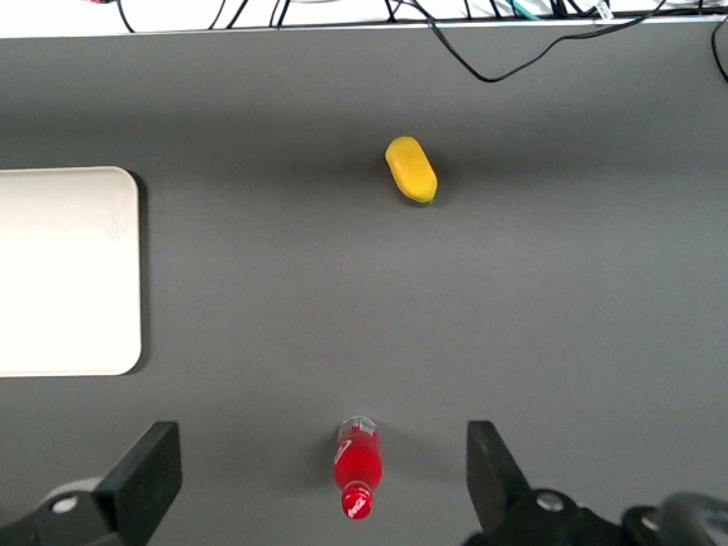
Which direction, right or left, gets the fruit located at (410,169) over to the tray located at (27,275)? left
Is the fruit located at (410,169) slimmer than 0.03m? no
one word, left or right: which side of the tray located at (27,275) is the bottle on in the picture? right
